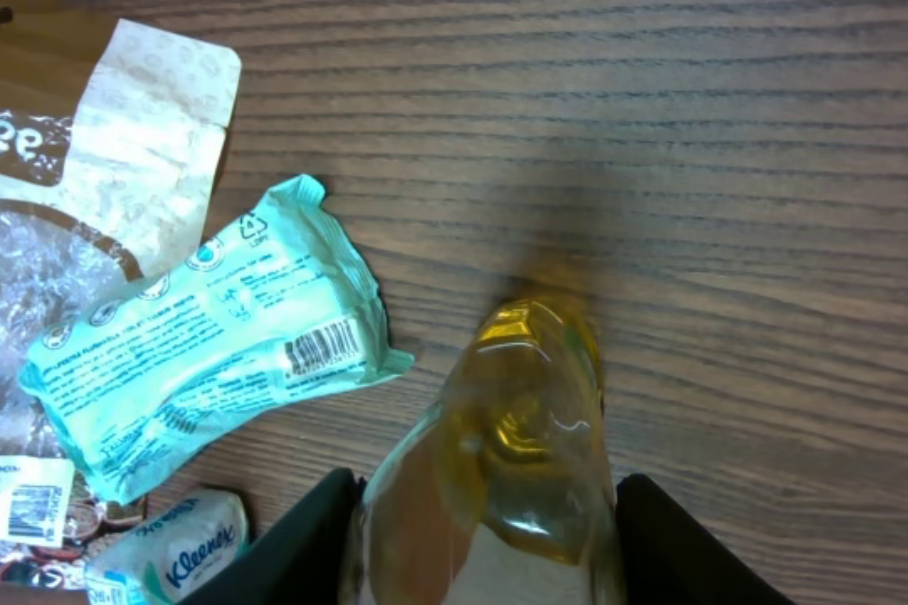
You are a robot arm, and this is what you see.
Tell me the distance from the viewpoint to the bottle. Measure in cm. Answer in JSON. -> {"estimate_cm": 8.1}
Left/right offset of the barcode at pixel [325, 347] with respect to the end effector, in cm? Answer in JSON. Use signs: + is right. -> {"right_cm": -6.2}
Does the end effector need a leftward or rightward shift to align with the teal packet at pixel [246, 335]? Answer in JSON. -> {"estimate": "left"}
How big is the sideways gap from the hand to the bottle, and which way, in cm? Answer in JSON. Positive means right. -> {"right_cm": -0.3}
